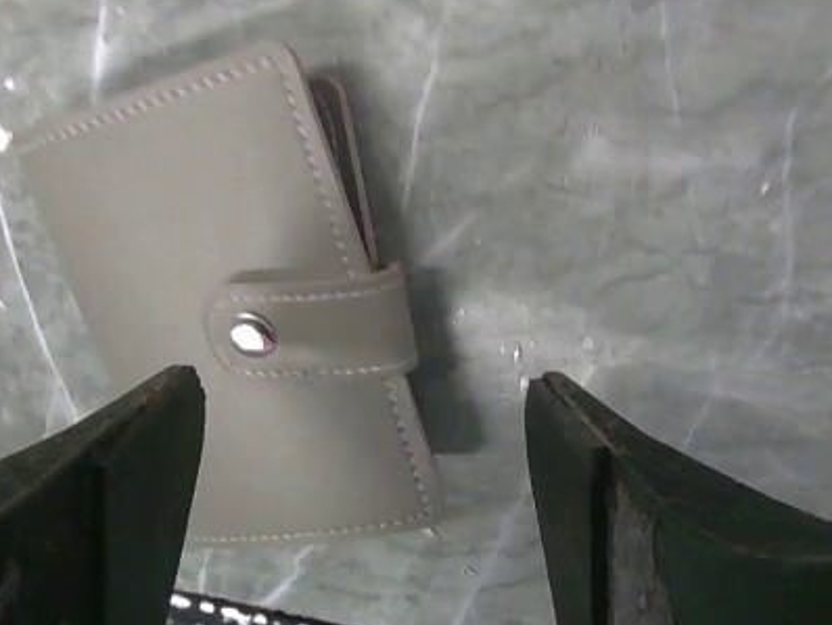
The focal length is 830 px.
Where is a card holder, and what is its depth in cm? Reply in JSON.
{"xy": [201, 201], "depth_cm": 16.7}
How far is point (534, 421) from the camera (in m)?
0.142
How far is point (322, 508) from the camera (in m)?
0.195
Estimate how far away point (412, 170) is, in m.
0.169
